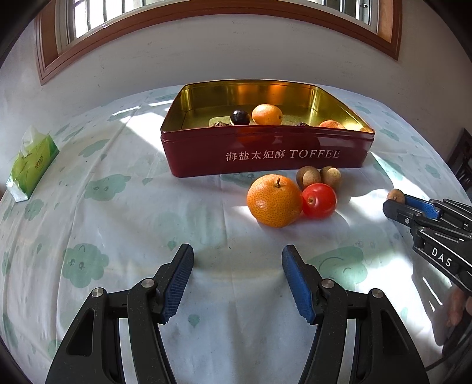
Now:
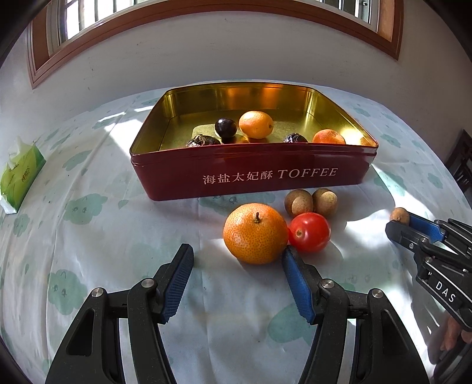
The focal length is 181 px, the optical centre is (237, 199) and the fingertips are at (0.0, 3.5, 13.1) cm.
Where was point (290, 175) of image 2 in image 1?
[299, 155]
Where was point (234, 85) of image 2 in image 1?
[243, 83]
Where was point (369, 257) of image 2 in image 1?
[372, 227]
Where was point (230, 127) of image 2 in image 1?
[245, 117]
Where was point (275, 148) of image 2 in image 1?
[286, 130]
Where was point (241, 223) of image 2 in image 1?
[264, 187]
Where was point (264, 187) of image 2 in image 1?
[277, 166]
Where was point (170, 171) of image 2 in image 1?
[197, 148]
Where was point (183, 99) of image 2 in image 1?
[198, 94]
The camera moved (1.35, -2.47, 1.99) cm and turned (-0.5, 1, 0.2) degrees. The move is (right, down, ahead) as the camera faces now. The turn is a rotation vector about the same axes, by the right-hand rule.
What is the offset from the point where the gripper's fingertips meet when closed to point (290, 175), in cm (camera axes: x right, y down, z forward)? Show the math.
In image 1: (299, 155)
Lens distortion: too large to triangulate
Depth by eye ≈ 15.0 cm
Right of the camera ≈ 4.5 cm
Down from the camera ≈ -2.1 cm
Offset = (right, down, depth) − fingertips = (4.5, -2.1, 15.0) − (0.0, 3.5, 13.1) = (4.5, -5.6, 1.9) cm
Between the fingers? no
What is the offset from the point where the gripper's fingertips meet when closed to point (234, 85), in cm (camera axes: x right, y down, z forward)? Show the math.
In image 1: (243, 83)
Lens distortion: too large to triangulate
Depth by eye ≈ 23.7 cm
Right of the camera ≈ -0.5 cm
Down from the camera ≈ -17.3 cm
Offset = (right, down, depth) − fingertips = (-0.5, -17.3, 23.7) − (0.0, 3.5, 13.1) = (-0.5, -20.8, 10.6) cm
Between the fingers? no
